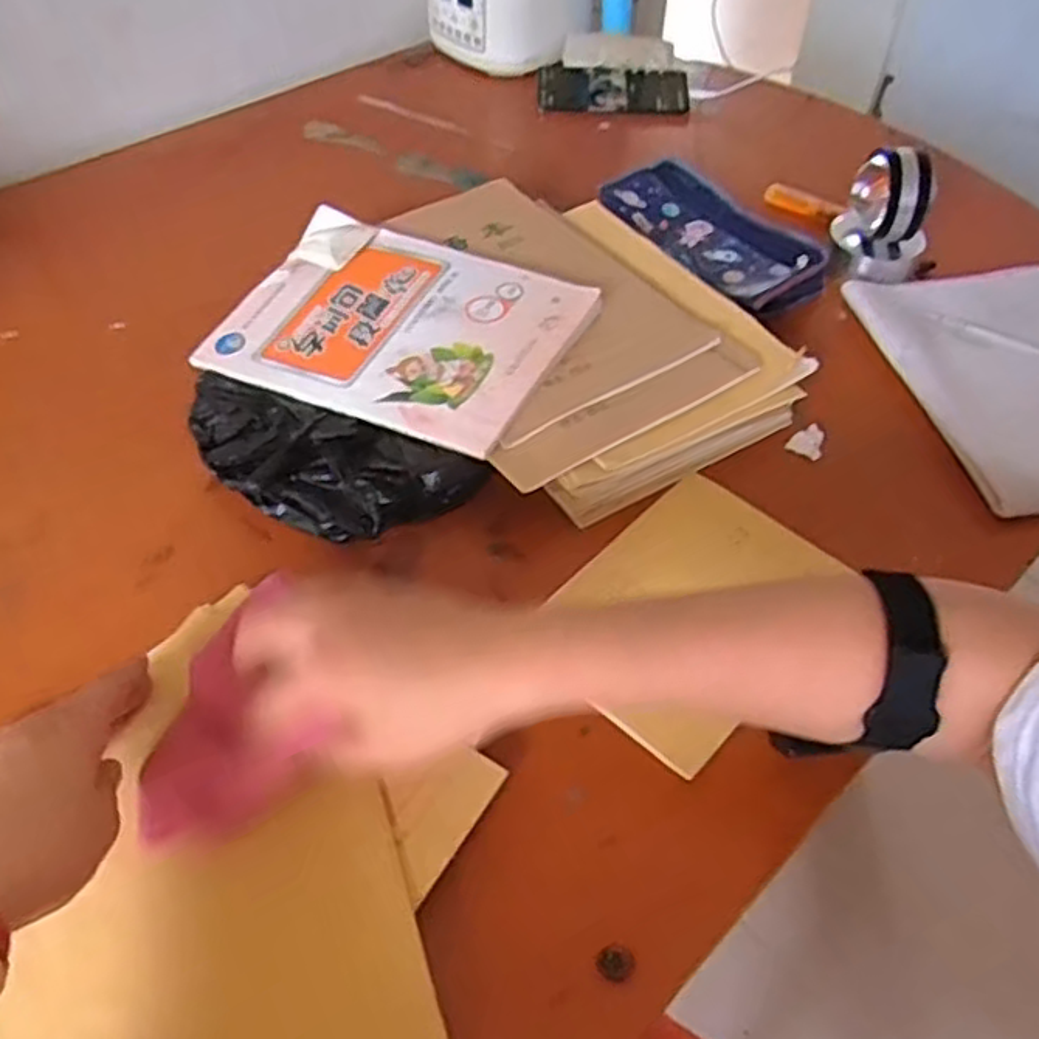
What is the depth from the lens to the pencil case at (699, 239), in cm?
70.1
